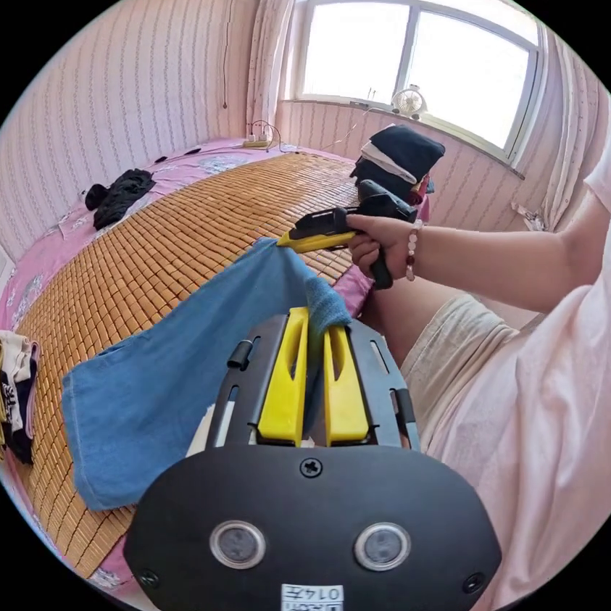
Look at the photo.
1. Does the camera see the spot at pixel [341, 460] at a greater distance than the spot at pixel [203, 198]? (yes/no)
No
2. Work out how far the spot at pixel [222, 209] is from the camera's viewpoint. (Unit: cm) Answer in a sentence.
That's 60 centimetres.
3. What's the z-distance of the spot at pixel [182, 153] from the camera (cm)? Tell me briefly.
Roughly 118 centimetres.
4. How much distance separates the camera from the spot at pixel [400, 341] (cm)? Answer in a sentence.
I'd estimate 31 centimetres.
